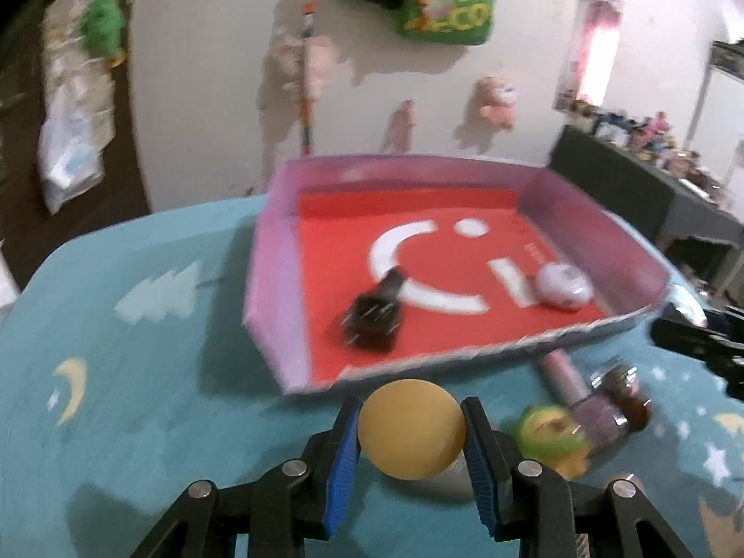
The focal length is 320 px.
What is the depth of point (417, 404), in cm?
10.9
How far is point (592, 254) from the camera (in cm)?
30.3
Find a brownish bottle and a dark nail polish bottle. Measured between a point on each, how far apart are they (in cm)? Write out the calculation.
Brownish bottle: at (629, 396), depth ≈ 17.8 cm
Dark nail polish bottle: at (374, 313), depth ≈ 19.6 cm
Difference across the image ≈ 18.0 cm
Depth difference = 19.6 - 17.8 = 1.8 cm
Distance = √(difference across the image² + depth difference²) = √(18.0² + 1.8²) = 18.1 cm
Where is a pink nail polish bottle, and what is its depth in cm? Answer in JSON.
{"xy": [585, 404], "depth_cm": 17.2}
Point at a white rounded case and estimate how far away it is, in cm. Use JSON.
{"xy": [564, 287], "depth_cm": 24.3}
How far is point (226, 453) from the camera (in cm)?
14.5
